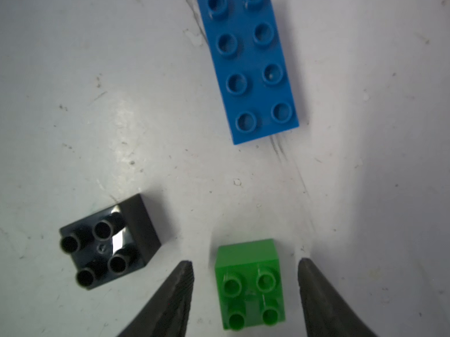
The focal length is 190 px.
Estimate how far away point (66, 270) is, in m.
0.113
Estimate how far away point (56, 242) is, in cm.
11.2
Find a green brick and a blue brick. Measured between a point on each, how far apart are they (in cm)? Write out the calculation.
Green brick: pixel (247, 263), depth ≈ 9.7 cm
Blue brick: pixel (238, 13), depth ≈ 8.7 cm
Gap in the image plane ≈ 10.9 cm
Depth gap = 9.7 − 8.7 = 1.0 cm
Total distance = √(gap in the image plane² + depth gap²) = √(10.9² + 1.0²) = 10.9 cm
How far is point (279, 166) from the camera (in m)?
0.110
